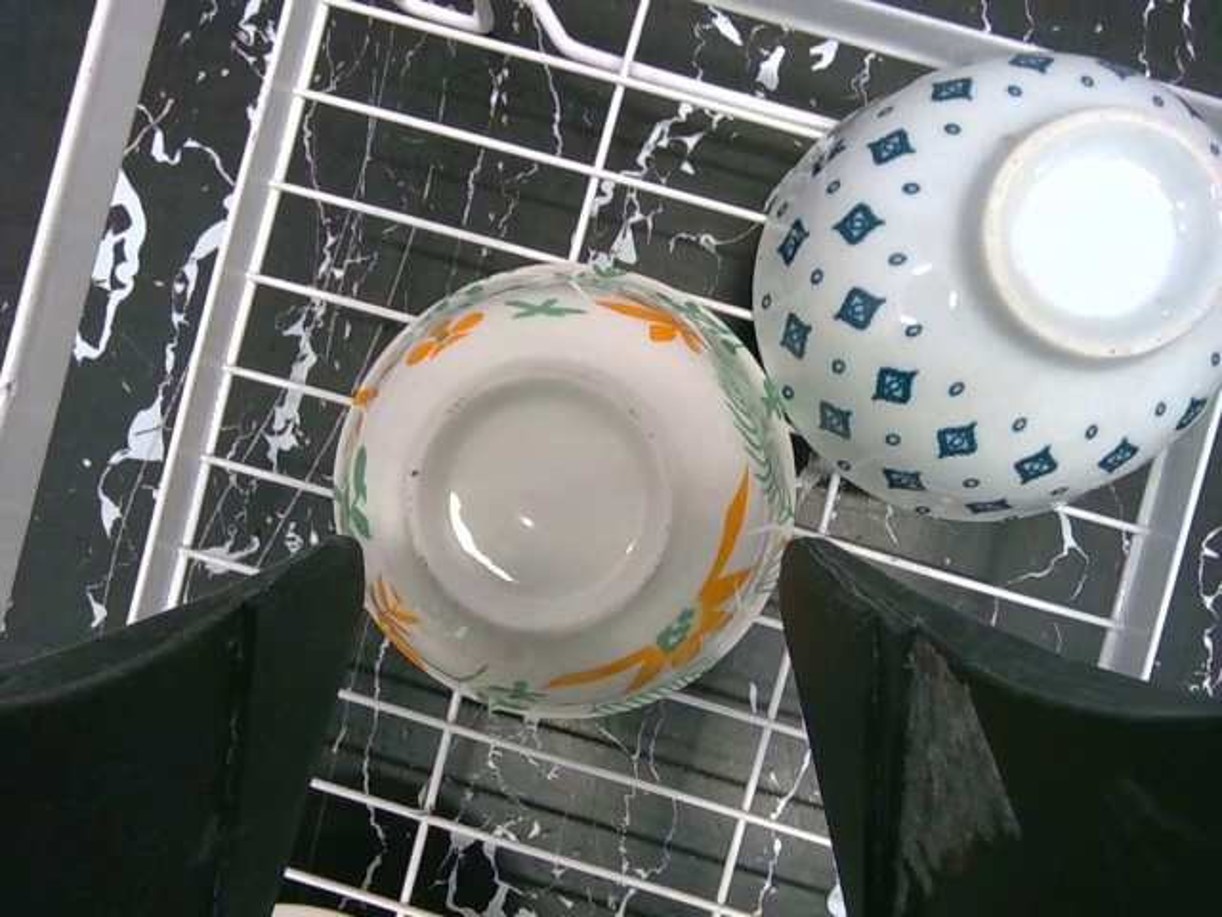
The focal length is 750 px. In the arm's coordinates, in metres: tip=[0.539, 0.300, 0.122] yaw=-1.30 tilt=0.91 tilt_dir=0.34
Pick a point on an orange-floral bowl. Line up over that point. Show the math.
Orange-floral bowl: pixel (566, 486)
Spot straight below the gripper: (571, 550)
Error right in the image ≈ -0.001 m
Error up in the image ≈ 0.013 m
Image right, in the arm's axes = (cos(yaw), sin(yaw)) = (cos(-1.30), sin(-1.30)) = (0.267, -0.964)
Image up, in the arm's axes = (-sin(yaw), cos(yaw)) = (0.964, 0.267)
Move = error right * image right + error up * image up = -0.001 * (0.267, -0.964) + 0.013 * (0.964, 0.267) = (0.012, 0.004) m
New position = tip + move = (0.539, 0.300) + (0.012, 0.004) = (0.551, 0.304) m
Length of the move = sqrt(0.012^2 + 0.004^2) = 0.013 m
Lined up to begin with (within 0.02 m)? 0.013 < 0.02, so yes
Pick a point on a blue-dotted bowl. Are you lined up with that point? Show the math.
Blue-dotted bowl: pixel (990, 256)
Spot straight below the gripper: (571, 550)
Error right in the image ≈ 0.081 m
Error up in the image ≈ 0.057 m
Image right, in the arm's axes = (cos(yaw), sin(yaw)) = (cos(-1.30), sin(-1.30)) = (0.267, -0.964)
Image up, in the arm's axes = (-sin(yaw), cos(yaw)) = (0.964, 0.267)
Move = error right * image right + error up * image up = 0.081 * (0.267, -0.964) + 0.057 * (0.964, 0.267) = (0.077, -0.063) m
New position = tip + move = (0.539, 0.300) + (0.077, -0.063) = (0.616, 0.237) m
Length of the move = sqrt(0.077^2 + (-0.063)^2) = 0.099 m
Lined up (within 0.02 m)? 0.099 >= 0.02, so no
